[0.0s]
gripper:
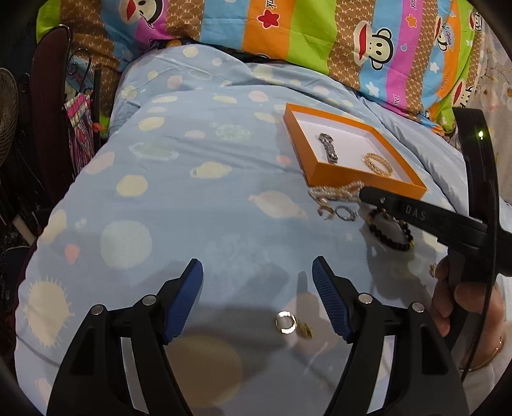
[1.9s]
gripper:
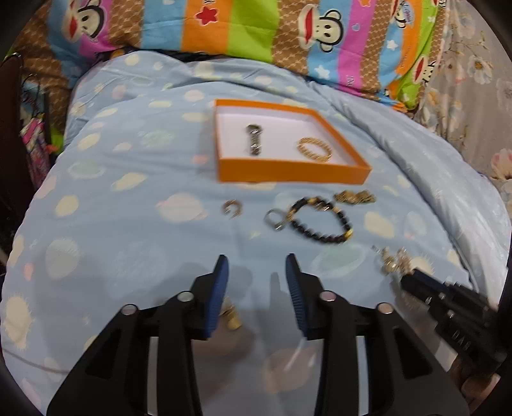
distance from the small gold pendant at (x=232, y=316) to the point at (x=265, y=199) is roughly 12.2 centimeters
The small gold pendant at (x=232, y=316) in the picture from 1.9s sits 12.3 centimeters from the camera.
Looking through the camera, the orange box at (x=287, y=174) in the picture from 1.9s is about 21.8 centimeters away.
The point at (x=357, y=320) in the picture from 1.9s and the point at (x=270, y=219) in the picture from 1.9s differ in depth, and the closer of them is the point at (x=357, y=320) in the picture from 1.9s.
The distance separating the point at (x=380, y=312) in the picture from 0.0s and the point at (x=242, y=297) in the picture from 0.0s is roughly 8.8 centimeters.
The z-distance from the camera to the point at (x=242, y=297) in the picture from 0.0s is 12.3 centimeters.
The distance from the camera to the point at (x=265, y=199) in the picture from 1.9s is 20.5 centimeters.
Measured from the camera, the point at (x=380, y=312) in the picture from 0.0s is 6.2 centimeters away.
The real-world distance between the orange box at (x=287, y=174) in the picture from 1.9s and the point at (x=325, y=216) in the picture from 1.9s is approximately 6.3 centimeters.
